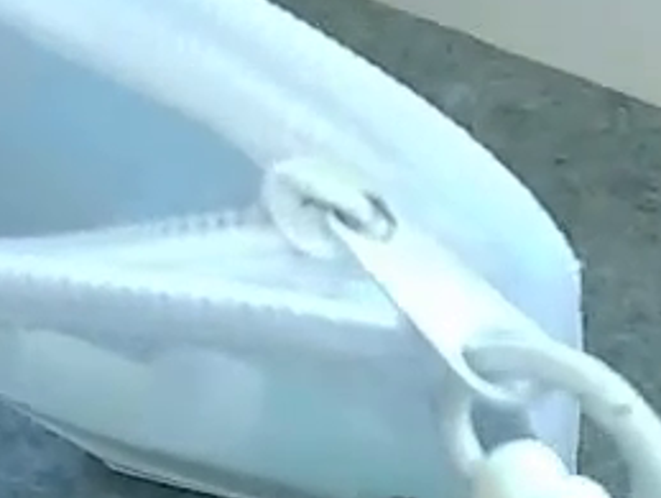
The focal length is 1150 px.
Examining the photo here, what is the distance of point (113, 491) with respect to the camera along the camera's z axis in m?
0.307

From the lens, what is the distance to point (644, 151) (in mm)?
444

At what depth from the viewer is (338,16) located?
0.532 m

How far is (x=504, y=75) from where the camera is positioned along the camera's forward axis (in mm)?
490

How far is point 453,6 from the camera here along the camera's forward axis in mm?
534

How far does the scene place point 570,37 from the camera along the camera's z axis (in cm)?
49.8

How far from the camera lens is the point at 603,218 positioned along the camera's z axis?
0.407 metres

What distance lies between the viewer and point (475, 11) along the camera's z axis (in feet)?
1.726

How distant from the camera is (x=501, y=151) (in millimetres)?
442
